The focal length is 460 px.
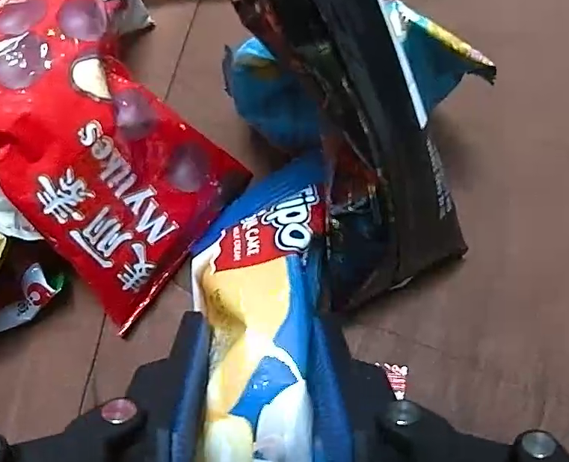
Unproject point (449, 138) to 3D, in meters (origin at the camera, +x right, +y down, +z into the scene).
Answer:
(0.069, -0.037, 0.179)

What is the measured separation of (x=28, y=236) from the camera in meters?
0.14

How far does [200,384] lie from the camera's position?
96 mm

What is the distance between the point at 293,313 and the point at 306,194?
0.04 meters

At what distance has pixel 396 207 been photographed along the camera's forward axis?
121 mm

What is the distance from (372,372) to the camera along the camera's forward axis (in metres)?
0.09

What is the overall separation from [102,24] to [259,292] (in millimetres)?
102

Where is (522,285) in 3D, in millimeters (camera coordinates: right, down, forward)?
(84, 20, 147)

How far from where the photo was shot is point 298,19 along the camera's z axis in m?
0.09

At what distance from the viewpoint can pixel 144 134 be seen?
14.1 cm

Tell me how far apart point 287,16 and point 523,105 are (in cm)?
14.0

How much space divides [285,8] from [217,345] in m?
0.08

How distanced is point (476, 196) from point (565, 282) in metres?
0.05

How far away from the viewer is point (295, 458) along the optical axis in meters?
0.09

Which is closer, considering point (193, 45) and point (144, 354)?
point (144, 354)

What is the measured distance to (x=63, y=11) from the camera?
12.2cm

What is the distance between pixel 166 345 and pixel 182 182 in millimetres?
58

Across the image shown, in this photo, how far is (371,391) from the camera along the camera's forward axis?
8.8 centimetres

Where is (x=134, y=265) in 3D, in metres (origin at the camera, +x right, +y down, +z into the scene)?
(-0.051, 0.012, 0.151)

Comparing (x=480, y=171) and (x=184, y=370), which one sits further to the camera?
(x=480, y=171)

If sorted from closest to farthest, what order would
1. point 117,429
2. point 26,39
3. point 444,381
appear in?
point 117,429 → point 26,39 → point 444,381

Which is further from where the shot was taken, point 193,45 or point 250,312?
point 193,45

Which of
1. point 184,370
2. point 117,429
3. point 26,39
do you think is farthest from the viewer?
point 26,39
